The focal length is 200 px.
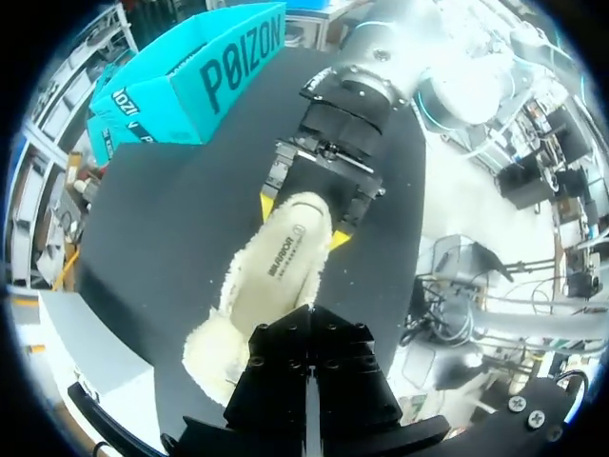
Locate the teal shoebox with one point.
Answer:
[200, 75]

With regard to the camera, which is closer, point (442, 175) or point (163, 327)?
point (163, 327)

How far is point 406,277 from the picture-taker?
27.1 cm

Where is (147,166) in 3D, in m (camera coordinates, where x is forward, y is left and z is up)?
(0.269, 0.304, 0.129)

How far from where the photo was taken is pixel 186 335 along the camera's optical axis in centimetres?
22.5

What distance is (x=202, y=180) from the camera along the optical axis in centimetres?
27.2

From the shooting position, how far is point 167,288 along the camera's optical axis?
0.23 metres

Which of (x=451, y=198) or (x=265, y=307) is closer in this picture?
(x=265, y=307)

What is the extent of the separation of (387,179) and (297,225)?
0.562 feet

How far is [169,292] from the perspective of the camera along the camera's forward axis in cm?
23.5

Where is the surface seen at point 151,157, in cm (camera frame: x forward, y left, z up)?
(27.2, 30.2, 14.7)

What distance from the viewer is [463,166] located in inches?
49.08

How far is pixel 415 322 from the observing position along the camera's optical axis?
866 millimetres

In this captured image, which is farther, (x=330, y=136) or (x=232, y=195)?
(x=232, y=195)

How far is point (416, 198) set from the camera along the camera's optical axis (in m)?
0.30

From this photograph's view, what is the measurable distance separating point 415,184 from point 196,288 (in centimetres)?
38.1

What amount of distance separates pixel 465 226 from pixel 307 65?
4.610 ft

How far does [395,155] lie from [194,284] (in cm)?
38.2

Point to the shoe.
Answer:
(283, 270)
